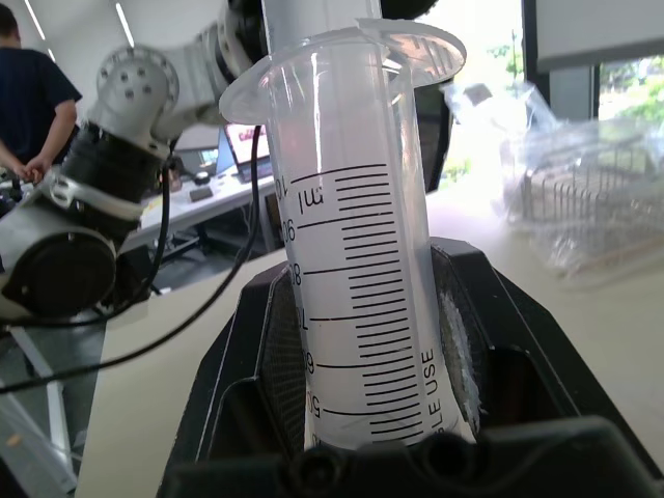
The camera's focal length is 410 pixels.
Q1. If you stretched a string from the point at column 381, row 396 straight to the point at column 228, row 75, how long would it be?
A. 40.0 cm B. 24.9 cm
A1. B

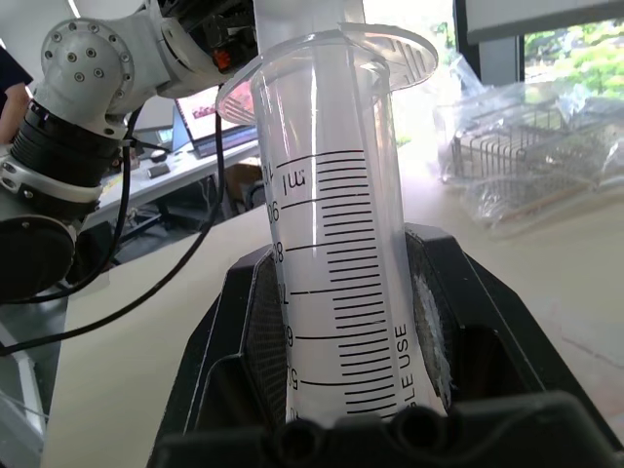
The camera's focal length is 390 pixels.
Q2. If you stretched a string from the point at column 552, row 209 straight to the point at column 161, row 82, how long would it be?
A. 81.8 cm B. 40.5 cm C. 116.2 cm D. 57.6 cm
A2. B

